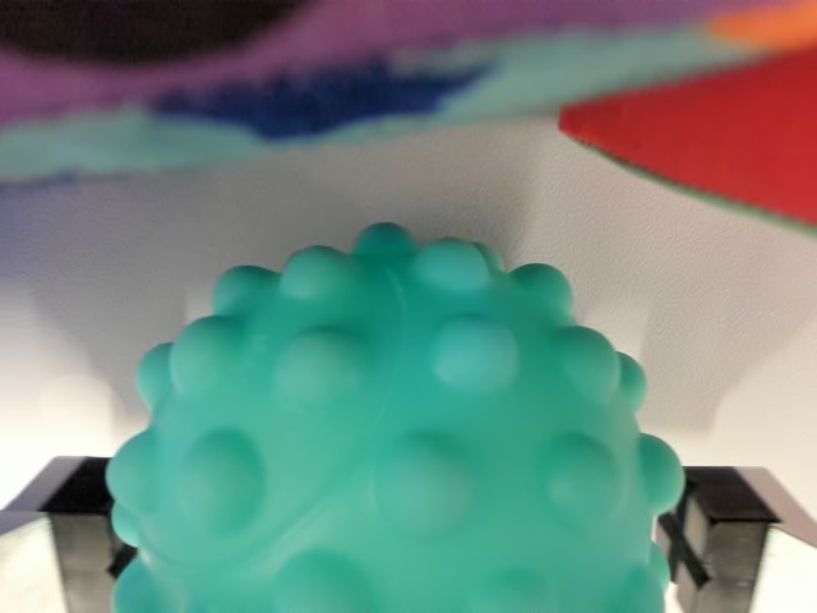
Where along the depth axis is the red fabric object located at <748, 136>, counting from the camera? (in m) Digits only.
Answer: 0.04
